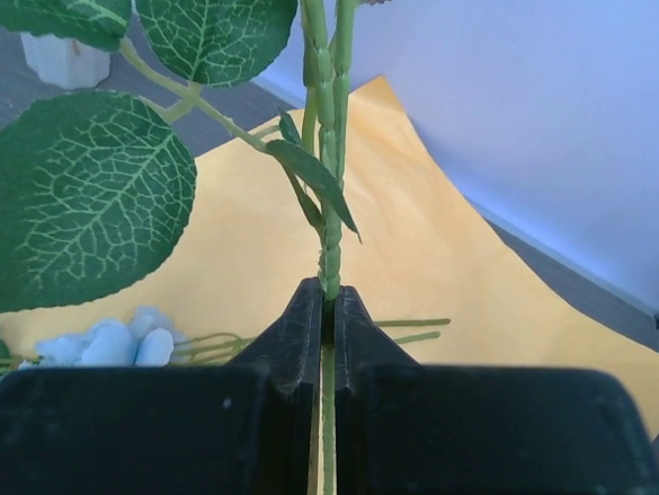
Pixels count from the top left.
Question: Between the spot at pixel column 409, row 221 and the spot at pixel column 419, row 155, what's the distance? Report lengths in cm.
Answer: ~10.9 cm

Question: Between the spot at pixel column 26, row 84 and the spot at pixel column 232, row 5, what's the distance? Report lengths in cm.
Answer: ~51.0 cm

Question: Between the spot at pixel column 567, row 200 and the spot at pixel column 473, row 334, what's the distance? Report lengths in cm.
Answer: ~24.7 cm

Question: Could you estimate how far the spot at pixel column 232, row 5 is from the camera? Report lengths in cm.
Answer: ~8.1 cm

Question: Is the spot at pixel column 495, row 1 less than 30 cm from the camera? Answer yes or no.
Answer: no

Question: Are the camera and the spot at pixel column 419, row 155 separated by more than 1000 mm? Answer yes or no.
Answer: no

